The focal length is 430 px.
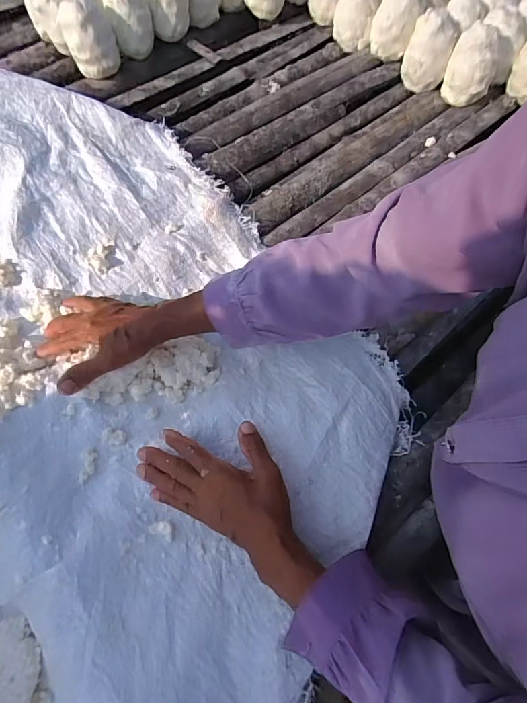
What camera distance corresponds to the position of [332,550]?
428 mm

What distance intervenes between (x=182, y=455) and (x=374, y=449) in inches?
8.19

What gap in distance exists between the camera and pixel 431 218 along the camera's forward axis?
0.29 m

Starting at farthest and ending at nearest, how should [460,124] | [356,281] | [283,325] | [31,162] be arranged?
[460,124], [31,162], [283,325], [356,281]

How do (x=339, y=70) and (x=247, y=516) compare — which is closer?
(x=247, y=516)

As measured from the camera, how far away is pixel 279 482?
1.330 feet

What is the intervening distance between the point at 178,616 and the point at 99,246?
1.564 ft

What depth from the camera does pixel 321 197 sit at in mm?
681

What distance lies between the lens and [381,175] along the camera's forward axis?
0.68 meters

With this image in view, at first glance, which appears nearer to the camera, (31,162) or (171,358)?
(171,358)

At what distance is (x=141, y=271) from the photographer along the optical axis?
0.60 meters

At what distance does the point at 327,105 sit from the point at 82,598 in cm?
77.0

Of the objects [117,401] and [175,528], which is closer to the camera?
[175,528]

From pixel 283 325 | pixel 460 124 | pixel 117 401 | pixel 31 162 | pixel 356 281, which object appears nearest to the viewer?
pixel 356 281

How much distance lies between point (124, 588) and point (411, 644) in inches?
10.20

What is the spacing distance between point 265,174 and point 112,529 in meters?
0.56

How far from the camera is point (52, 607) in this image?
389mm

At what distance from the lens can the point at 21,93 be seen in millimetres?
657

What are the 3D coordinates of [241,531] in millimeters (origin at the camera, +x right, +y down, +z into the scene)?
(-20, 167, 398)

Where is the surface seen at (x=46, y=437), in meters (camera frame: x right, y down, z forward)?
(-0.249, 0.099, 0.491)

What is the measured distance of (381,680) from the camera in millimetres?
309

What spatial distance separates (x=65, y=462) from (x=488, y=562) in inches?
16.66

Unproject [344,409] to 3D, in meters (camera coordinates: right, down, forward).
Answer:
(0.091, 0.066, 0.482)
